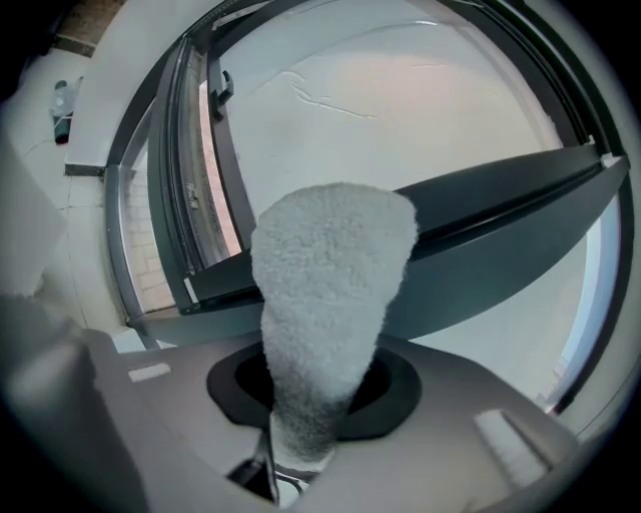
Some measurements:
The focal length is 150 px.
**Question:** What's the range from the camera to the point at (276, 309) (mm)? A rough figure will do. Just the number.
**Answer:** 64

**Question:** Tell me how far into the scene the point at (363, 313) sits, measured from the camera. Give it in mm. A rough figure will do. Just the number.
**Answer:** 60

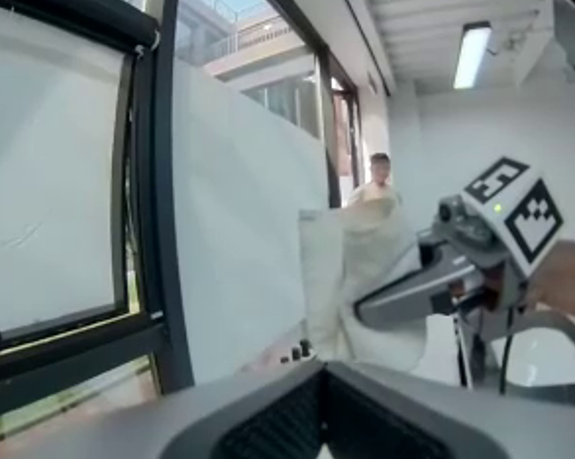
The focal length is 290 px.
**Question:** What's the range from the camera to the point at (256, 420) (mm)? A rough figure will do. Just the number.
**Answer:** 70

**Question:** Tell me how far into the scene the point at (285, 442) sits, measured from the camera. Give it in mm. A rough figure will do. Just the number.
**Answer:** 80

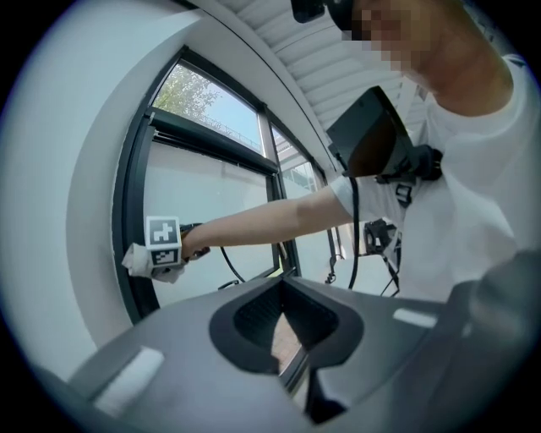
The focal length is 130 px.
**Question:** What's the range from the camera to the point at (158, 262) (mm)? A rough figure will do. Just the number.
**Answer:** 191

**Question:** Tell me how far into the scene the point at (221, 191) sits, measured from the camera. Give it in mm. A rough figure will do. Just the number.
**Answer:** 582

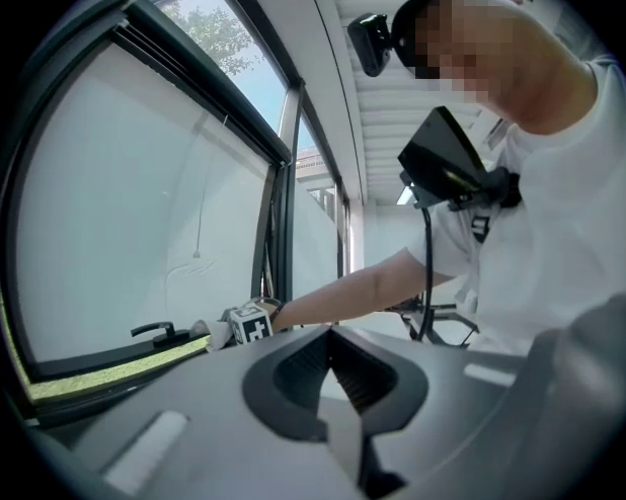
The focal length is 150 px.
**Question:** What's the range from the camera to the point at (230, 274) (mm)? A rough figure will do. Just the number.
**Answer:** 459

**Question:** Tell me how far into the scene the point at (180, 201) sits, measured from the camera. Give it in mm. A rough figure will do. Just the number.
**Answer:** 312

